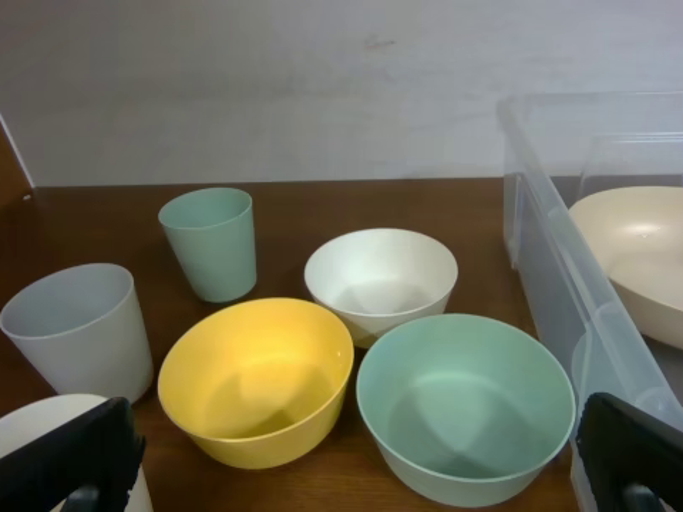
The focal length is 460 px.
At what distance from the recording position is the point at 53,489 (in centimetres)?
7.2

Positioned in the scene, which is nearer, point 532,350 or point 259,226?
point 532,350

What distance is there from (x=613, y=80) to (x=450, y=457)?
0.486m

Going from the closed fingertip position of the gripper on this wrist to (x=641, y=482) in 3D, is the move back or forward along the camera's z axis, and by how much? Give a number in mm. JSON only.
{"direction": "back", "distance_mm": 22}

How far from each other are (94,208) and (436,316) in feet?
1.673

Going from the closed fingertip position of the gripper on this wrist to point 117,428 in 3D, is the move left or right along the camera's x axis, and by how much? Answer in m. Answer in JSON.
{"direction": "left", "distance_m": 0.046}

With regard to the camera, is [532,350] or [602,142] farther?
[602,142]

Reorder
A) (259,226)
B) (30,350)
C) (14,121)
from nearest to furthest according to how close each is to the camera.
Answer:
(30,350) < (259,226) < (14,121)

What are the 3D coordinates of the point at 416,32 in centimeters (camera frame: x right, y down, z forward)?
(8.6, -25.7, 52.4)

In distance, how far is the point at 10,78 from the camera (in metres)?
0.617

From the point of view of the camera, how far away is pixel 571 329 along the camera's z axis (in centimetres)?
25.0

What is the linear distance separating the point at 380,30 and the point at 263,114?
17.9cm

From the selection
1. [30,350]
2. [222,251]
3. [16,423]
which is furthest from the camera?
[222,251]

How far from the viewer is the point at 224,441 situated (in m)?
0.213

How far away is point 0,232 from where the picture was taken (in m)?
0.582

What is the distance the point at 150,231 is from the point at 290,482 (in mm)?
379

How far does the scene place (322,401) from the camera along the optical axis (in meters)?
0.296

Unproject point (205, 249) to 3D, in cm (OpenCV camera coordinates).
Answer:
(-10.8, -0.5, 37.5)

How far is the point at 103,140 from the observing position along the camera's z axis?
2.128 feet

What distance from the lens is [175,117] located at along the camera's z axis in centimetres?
61.7

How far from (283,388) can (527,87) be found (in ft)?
1.487

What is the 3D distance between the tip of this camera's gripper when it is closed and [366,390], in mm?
179

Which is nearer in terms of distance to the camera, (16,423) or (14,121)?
(16,423)

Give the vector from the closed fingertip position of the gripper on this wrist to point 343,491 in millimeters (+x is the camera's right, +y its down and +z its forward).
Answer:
(-3, 99, 165)

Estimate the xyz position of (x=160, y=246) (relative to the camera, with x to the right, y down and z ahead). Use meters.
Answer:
(-0.199, -0.010, 0.519)

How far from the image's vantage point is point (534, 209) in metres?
0.308

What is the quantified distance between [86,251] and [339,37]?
37.5cm
